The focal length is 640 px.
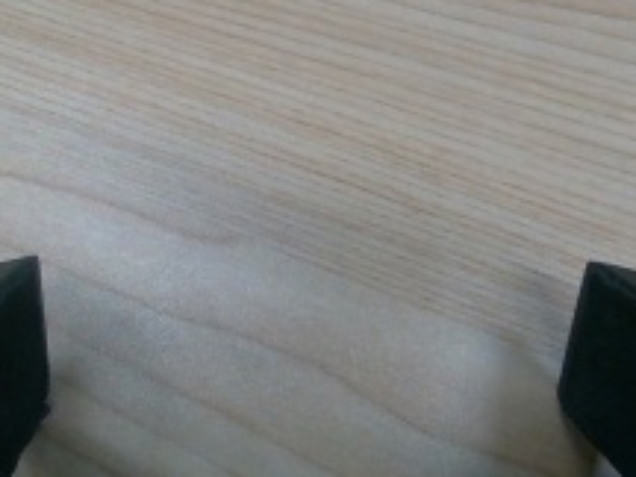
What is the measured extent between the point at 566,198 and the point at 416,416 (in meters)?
0.051

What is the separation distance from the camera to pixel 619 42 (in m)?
0.145

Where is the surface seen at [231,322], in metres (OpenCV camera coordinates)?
(-0.014, 0.014, 0.104)

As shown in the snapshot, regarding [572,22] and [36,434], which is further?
[572,22]

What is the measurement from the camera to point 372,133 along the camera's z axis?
0.126m

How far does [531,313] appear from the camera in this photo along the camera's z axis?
110 mm

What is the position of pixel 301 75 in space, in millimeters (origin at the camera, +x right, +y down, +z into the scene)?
(-4, -33, 132)

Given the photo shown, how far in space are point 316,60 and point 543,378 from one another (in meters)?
0.075

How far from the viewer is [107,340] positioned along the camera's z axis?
100 mm

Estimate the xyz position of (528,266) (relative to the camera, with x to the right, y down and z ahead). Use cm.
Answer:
(3.6, 0.5, 11.5)

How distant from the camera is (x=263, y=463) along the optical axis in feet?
0.305

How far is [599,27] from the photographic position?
0.147 meters

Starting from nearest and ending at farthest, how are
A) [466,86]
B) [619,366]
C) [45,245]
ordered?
[619,366] → [45,245] → [466,86]

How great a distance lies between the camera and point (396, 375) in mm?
102

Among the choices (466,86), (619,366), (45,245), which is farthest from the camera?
(466,86)

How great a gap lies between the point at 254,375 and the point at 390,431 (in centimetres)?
2.2

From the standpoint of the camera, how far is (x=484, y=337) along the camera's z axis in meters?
0.107

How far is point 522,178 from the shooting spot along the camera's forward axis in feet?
0.408

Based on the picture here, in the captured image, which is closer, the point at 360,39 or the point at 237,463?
the point at 237,463

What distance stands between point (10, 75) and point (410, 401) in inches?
3.95

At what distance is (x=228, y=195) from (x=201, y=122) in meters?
0.018

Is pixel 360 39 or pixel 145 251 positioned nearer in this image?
pixel 145 251
